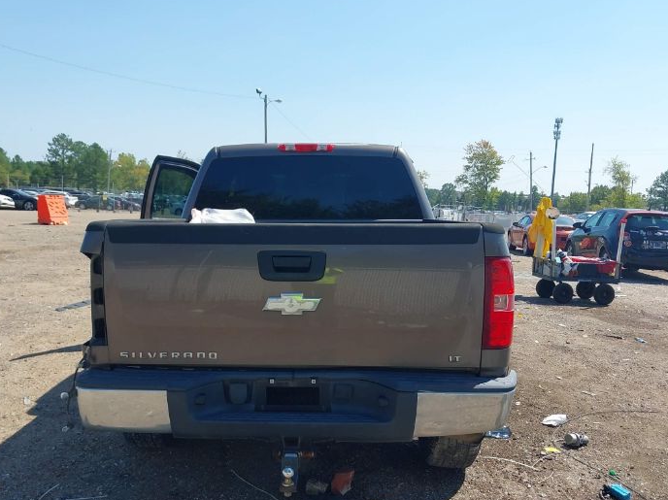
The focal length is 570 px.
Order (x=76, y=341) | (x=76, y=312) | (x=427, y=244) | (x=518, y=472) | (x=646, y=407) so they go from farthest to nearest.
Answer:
1. (x=76, y=312)
2. (x=76, y=341)
3. (x=646, y=407)
4. (x=518, y=472)
5. (x=427, y=244)

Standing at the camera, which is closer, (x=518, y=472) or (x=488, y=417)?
(x=488, y=417)

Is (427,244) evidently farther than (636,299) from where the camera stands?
No

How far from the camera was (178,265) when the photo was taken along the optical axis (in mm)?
2728

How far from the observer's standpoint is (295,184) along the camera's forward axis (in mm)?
4330

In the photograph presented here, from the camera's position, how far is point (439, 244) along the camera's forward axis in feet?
9.05

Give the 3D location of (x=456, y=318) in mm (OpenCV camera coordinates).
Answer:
(592, 334, 2783)

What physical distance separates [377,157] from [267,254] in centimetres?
191

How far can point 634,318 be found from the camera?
9188mm

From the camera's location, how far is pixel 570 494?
11.8ft

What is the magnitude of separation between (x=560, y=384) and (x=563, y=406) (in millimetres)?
609

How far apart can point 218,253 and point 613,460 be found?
127 inches

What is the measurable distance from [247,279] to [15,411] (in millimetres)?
3041

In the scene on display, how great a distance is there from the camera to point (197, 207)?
426 cm

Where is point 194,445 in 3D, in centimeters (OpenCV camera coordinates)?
(-99, 138, 398)

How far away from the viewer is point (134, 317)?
108 inches

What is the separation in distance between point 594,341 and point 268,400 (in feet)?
19.6

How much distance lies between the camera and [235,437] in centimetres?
278

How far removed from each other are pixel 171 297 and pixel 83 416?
28.8 inches

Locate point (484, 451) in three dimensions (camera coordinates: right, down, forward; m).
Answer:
(1.08, 1.46, 4.15)

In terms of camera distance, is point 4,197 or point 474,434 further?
point 4,197

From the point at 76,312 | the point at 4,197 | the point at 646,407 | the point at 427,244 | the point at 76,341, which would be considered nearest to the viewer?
the point at 427,244

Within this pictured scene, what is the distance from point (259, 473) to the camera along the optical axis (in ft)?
12.0
